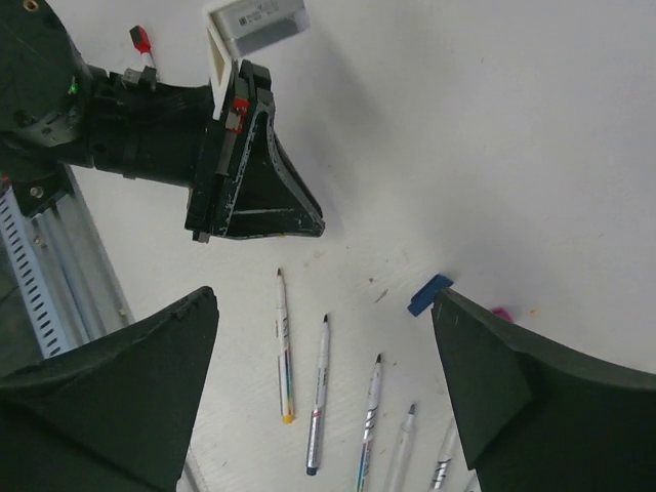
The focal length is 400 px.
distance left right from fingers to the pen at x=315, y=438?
Left by 1.1 cm
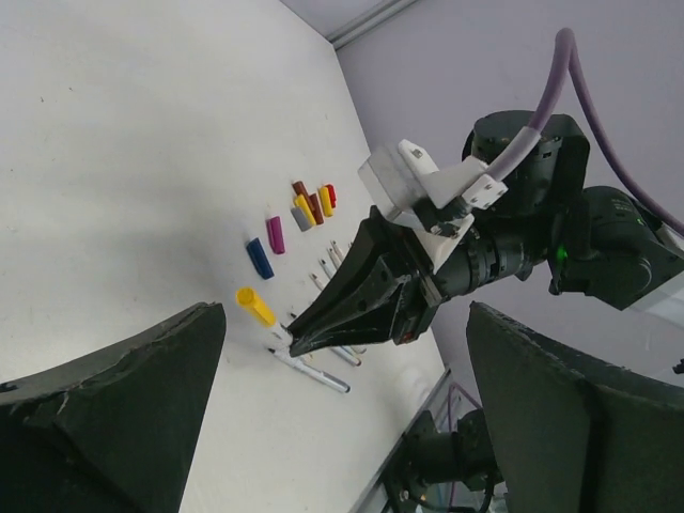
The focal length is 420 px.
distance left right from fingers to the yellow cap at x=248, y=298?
Left by 5.7 cm
